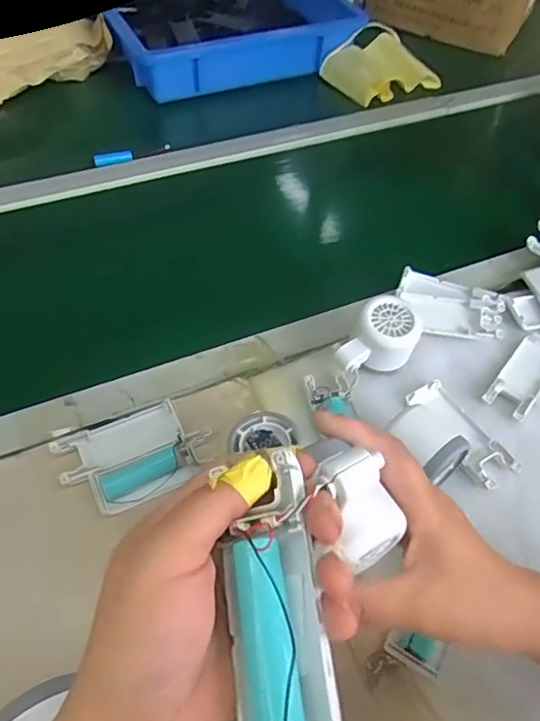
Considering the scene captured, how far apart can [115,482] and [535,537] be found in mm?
335

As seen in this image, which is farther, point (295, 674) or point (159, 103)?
point (159, 103)

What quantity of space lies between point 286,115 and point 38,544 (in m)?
0.728

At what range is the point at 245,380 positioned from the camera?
20.96 inches

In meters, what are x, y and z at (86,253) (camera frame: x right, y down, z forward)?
(-0.244, -0.143, 0.761)

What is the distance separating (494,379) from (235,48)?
2.031 ft

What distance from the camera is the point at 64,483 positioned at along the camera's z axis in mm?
458

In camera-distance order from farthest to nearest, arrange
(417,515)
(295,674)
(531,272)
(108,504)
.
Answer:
1. (531,272)
2. (108,504)
3. (417,515)
4. (295,674)

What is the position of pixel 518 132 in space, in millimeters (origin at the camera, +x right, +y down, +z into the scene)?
(445, -409, 1025)

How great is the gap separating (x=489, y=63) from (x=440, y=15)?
0.120m

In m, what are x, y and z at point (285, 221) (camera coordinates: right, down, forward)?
(0.019, -0.175, 0.719)

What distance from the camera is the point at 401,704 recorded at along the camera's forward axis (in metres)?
0.375

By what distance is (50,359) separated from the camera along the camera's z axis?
783mm

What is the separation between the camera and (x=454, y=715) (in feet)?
1.196

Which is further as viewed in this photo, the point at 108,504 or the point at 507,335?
the point at 507,335

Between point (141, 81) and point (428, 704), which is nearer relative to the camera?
point (428, 704)

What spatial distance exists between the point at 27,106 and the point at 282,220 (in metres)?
0.457

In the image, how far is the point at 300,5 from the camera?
103.5 centimetres

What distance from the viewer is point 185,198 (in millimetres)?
744

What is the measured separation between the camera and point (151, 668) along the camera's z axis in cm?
19.3

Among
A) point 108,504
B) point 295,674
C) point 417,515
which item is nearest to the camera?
point 295,674

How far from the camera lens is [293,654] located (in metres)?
0.211

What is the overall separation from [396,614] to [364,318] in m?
0.289
